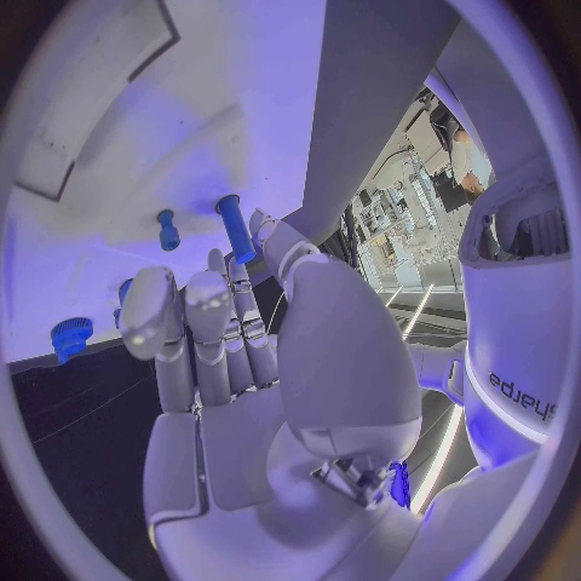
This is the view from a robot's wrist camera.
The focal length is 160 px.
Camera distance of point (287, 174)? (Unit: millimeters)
144 mm

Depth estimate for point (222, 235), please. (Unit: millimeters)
168 mm

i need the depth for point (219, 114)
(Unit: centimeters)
6 cm

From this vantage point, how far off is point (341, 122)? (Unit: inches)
4 in

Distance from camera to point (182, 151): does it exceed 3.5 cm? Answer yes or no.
Yes

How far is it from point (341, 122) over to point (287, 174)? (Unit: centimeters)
7 cm

